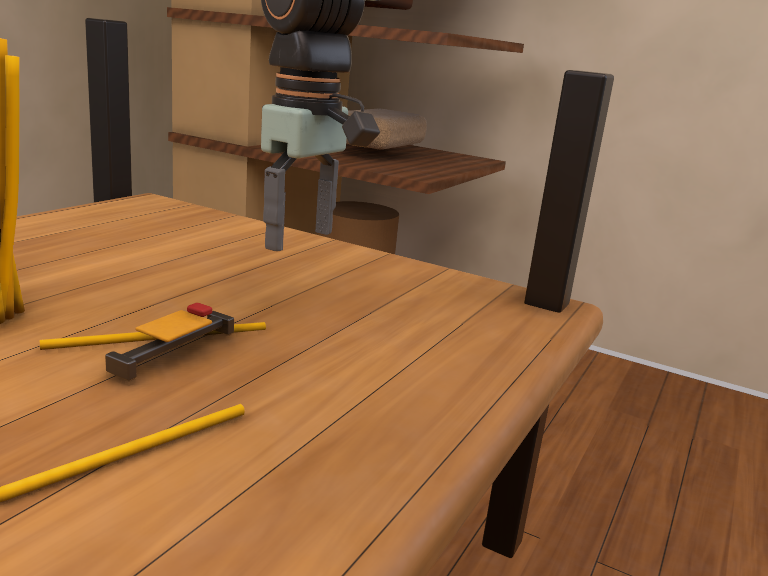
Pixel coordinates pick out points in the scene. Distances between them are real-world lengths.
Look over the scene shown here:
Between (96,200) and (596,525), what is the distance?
133.1 centimetres

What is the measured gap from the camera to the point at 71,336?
2.266ft

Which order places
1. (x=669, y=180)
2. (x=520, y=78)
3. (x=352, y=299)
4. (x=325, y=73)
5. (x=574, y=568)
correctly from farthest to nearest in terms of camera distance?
(x=520, y=78)
(x=669, y=180)
(x=574, y=568)
(x=352, y=299)
(x=325, y=73)

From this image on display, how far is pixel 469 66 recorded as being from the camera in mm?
2674

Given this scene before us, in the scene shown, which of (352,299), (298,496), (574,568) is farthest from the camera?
(574,568)

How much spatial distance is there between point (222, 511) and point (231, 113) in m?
1.960

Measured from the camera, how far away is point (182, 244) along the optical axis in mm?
1008

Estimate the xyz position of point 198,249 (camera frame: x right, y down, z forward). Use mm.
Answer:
(-266, -55, 993)

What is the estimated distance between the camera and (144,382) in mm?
618

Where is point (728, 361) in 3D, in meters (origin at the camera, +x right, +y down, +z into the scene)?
(1.241, 0.265, 2.490)

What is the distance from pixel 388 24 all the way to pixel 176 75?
926 mm

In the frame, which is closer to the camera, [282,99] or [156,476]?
[156,476]

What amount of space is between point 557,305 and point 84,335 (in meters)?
0.558

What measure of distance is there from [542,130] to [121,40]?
5.821 ft

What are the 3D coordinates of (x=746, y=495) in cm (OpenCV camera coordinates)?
(96.7, 55.4, 184.5)

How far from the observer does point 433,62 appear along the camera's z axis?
8.991 feet

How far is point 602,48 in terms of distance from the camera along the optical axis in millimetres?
2429

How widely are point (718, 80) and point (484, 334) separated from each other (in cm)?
193.1

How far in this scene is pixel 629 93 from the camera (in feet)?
7.950

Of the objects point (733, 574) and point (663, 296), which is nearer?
point (733, 574)

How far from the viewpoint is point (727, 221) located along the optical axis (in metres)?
2.376

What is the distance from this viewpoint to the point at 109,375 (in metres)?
0.624

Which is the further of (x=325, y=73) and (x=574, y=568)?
(x=574, y=568)
